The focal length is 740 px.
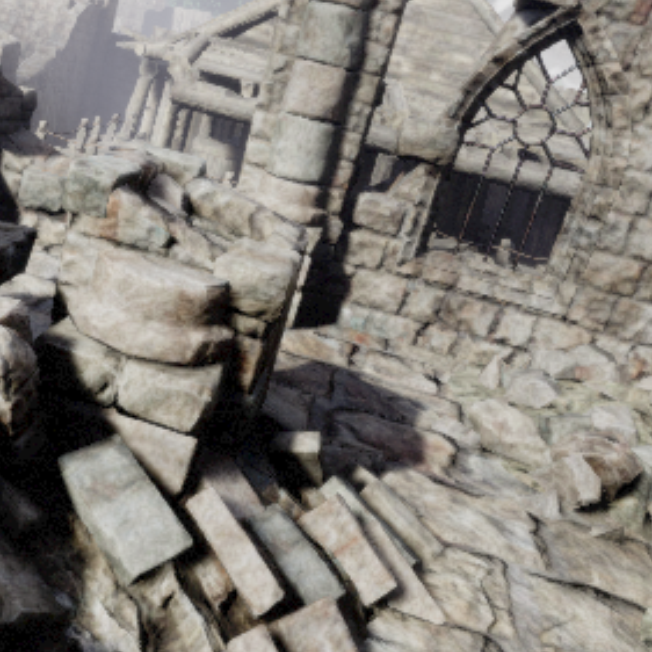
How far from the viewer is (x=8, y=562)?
3192mm

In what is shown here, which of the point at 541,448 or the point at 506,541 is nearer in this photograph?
the point at 506,541

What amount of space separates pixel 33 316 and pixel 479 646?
502 centimetres

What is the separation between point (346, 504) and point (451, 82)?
14.1 meters

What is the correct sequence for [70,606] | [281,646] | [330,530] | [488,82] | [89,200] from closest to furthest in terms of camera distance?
[70,606], [281,646], [89,200], [330,530], [488,82]

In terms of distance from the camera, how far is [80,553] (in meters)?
3.50

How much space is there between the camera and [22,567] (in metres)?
3.26

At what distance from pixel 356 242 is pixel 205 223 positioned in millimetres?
4456

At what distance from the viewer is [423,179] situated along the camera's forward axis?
9.05m

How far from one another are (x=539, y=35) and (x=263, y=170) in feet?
11.1

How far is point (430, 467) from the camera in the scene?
6.60 m

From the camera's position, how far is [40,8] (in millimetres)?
30729

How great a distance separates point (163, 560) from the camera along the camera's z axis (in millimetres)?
3531

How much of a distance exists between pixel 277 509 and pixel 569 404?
456 centimetres

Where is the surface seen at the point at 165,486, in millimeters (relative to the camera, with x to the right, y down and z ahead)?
(-892, 880, 4003)

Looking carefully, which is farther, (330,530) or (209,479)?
(330,530)

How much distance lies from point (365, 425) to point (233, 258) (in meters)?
3.25

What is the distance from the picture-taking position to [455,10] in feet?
54.0

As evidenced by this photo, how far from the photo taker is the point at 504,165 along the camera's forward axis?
49.6ft

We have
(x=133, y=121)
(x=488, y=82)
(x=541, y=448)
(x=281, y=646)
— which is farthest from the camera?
(x=133, y=121)

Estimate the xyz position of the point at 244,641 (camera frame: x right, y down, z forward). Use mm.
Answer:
(-397, 1487, 3493)

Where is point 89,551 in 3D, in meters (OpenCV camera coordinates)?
(-1.17, 1.11, 3.53)

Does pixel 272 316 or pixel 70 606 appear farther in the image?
pixel 272 316
